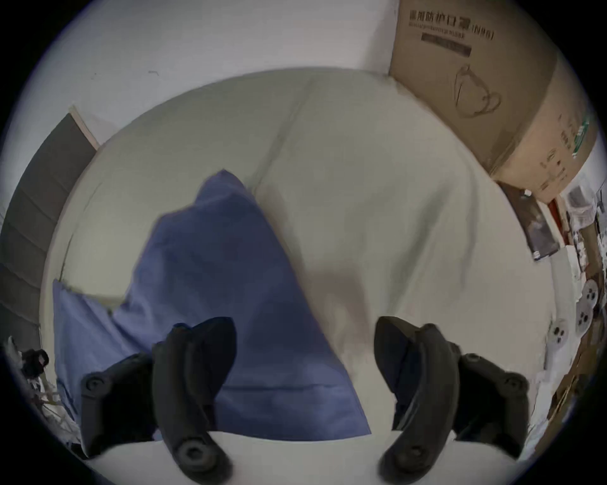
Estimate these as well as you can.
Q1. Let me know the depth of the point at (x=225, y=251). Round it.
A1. 18 cm, roughly.

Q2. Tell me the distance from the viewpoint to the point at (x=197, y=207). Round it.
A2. It's 21 cm away.

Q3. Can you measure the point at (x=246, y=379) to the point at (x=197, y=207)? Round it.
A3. 21 cm

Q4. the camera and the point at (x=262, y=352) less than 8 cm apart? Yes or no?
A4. No

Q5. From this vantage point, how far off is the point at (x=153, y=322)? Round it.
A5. Depth: 15 cm.

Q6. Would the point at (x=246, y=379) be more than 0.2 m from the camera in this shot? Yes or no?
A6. No

